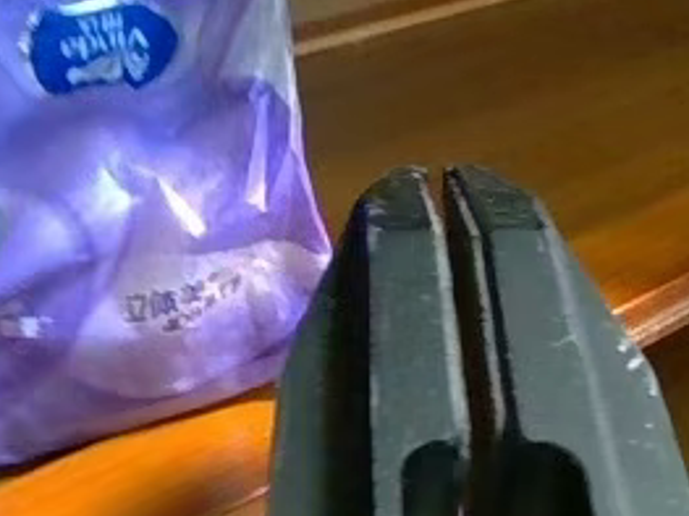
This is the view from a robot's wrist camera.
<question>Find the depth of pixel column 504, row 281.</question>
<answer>8.4 cm</answer>
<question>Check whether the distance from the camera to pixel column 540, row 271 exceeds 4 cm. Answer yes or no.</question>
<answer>yes</answer>
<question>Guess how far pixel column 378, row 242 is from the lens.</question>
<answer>8.9 cm</answer>
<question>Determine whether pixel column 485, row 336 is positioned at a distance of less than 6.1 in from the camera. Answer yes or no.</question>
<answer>yes</answer>
